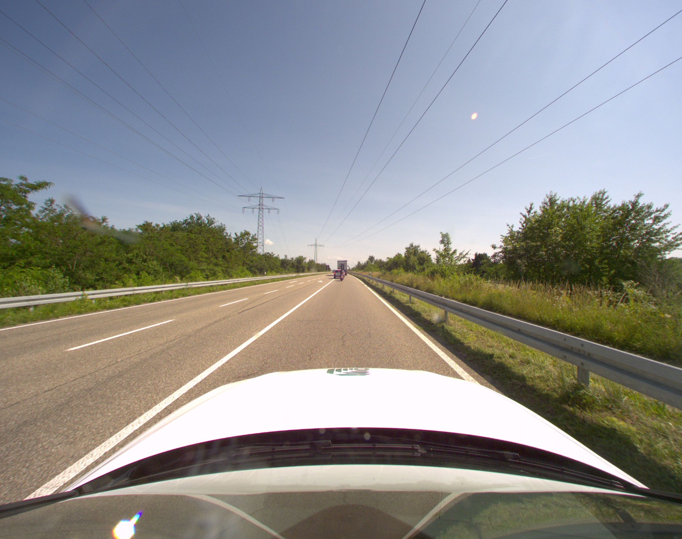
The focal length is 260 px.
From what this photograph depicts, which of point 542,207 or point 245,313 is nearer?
point 245,313

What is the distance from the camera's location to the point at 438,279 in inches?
748

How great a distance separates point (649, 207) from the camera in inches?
702

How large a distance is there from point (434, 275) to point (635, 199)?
13.7 m

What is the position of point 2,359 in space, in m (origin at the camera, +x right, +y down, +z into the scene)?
(-5.95, 1.56, 4.66)

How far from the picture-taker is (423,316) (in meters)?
7.67

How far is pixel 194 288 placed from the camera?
17.9m

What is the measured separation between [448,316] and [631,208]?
2020cm

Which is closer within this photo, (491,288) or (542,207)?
(491,288)

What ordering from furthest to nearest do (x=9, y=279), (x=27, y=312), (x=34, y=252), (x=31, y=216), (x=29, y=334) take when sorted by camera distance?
(x=34, y=252) > (x=31, y=216) > (x=9, y=279) > (x=27, y=312) > (x=29, y=334)

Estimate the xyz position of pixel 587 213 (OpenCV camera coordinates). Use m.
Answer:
(16.70, -3.77, 17.47)

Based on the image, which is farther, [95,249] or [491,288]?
[95,249]

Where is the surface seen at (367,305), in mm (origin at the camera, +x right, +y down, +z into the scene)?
(1072, 1454, 10592)

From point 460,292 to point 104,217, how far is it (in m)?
30.1

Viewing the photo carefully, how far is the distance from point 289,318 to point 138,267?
21.1 m

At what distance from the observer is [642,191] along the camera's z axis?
17197 millimetres

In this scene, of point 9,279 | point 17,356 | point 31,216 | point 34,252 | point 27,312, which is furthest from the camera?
point 34,252

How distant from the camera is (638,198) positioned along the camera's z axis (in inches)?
682

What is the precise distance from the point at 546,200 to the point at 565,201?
1.20 meters

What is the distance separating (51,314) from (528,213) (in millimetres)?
31106

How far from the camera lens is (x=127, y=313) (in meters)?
9.67

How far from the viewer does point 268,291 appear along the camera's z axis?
18.1 m

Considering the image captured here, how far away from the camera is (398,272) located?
3388cm
